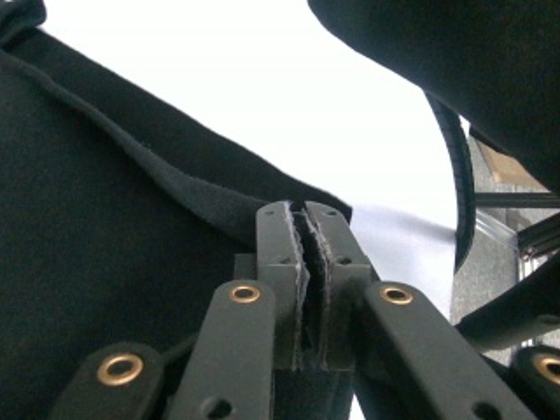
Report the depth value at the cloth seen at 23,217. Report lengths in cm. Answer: Somewhere near 16.3 cm.
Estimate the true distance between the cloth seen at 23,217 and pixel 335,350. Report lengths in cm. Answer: 15.2 cm
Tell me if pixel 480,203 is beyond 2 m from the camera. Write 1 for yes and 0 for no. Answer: 0
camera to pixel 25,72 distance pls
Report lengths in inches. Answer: The camera is 7.5 in from pixel 25,72.
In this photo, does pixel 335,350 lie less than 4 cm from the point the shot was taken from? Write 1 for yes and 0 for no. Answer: 0
